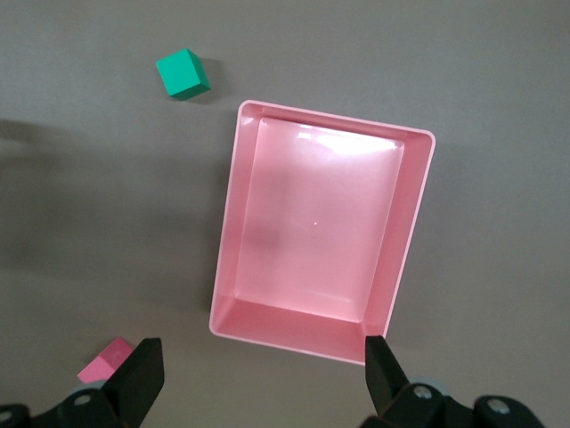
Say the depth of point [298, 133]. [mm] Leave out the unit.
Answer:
514
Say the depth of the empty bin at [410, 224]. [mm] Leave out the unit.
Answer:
435
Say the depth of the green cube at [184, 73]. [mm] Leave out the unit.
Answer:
467
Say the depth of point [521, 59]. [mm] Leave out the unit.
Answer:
470
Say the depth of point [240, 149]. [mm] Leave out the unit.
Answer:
456
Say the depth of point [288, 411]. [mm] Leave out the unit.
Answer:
614
